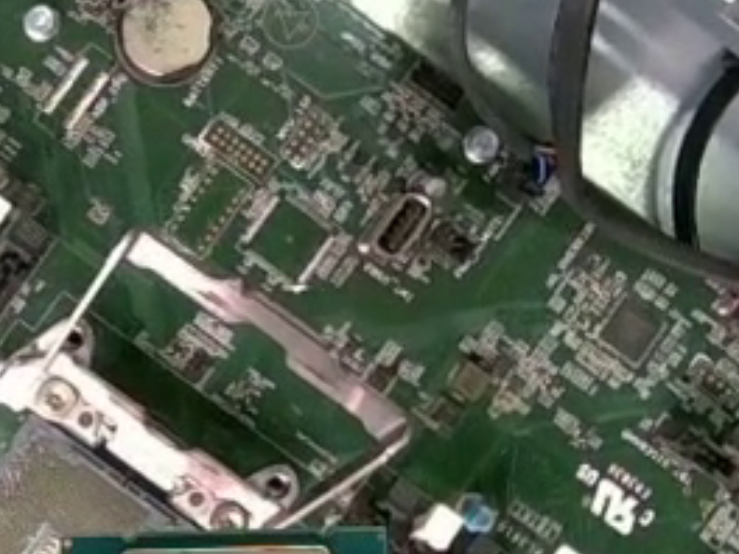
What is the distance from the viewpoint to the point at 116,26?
0.23 m

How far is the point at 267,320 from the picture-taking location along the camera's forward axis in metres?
0.25

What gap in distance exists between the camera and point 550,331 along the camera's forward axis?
259mm

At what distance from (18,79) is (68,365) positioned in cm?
6.5

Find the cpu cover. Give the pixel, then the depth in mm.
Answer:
(233, 381), 245 mm

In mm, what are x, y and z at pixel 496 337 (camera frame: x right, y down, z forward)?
(27, 13, 256)

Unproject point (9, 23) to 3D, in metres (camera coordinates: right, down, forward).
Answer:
(-0.079, -0.056, 0.234)

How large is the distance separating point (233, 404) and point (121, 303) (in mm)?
33

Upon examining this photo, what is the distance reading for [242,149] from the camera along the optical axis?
0.24m

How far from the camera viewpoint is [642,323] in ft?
0.86

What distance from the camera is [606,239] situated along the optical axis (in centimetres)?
26.1

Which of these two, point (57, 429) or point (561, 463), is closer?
point (57, 429)

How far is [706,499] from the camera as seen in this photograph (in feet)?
0.87

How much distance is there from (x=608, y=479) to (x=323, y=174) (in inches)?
3.70

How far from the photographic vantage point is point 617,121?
0.27m

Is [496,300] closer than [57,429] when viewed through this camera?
No

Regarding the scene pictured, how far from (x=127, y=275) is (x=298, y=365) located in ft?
0.14

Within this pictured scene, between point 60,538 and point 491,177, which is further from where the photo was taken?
point 491,177
